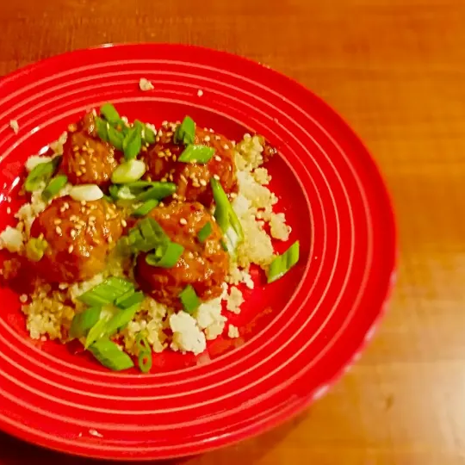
The camera is separated from the meatball at pixel 192,259 by 19.3 inches.
In camera coordinates, the green onion garnish at pixel 226,218 has a depth of 20.4 inches.
Of pixel 343,3 and pixel 41,326, the one sitting further away is pixel 343,3.
The depth of pixel 96,132 is 21.1 inches.
